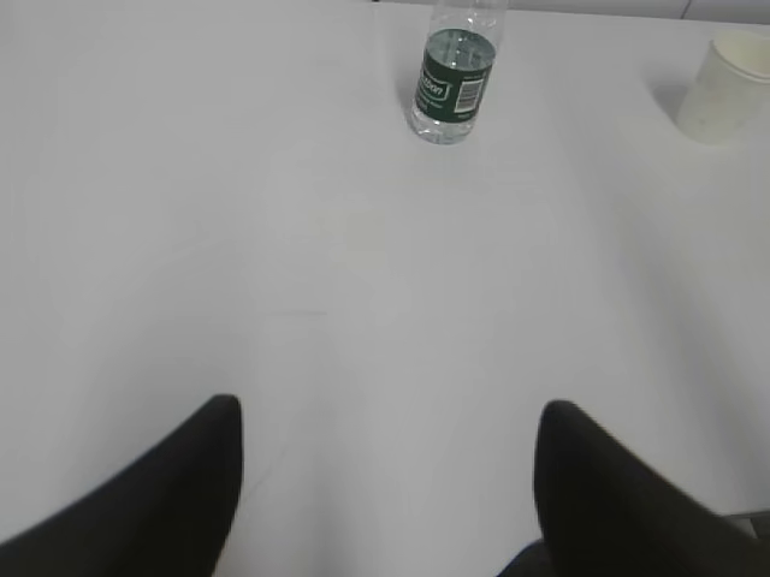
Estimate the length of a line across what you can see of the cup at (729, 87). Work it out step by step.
Physical span ≈ 6.0 cm
Edge pixels: (699, 73), (762, 102)
Span in the image = sqrt((762 - 699)^2 + (102 - 73)^2) = 69 px
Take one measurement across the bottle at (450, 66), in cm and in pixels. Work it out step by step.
Physical span ≈ 5.6 cm
Edge pixels: (422, 59), (488, 76)
Span in the image = sqrt((488 - 422)^2 + (76 - 59)^2) = 68 px
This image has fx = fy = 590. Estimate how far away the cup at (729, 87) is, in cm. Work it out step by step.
Depth = focal length * physical span / span in the image = 590 * 6.0 / 69 = 51.3 cm
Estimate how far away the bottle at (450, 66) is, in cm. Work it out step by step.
Depth = focal length * physical span / span in the image = 590 * 5.6 / 68 = 48.6 cm
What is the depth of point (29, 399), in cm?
34.9
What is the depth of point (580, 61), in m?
0.633
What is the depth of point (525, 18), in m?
0.676
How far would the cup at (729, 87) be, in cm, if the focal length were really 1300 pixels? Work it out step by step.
Depth = focal length * physical span / span in the image = 1300 * 6.0 / 69 = 113.0 cm
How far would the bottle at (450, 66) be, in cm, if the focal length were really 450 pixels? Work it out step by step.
Depth = focal length * physical span / span in the image = 450 * 5.6 / 68 = 37.1 cm
